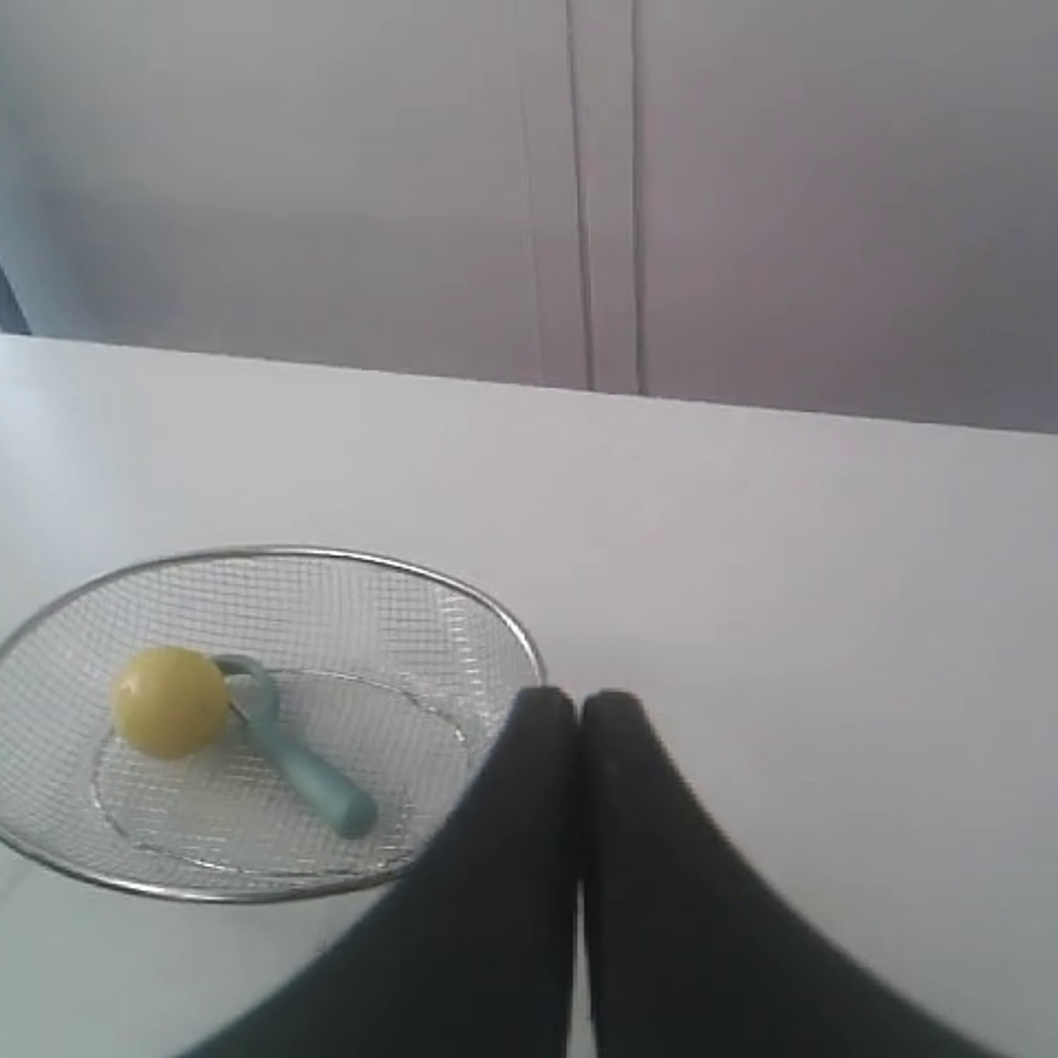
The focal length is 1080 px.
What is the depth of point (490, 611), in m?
0.60
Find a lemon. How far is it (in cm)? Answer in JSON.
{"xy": [168, 693], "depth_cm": 58.9}
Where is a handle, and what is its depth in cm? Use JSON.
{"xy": [344, 805], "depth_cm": 55.6}
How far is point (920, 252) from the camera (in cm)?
119.4
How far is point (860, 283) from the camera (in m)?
1.23
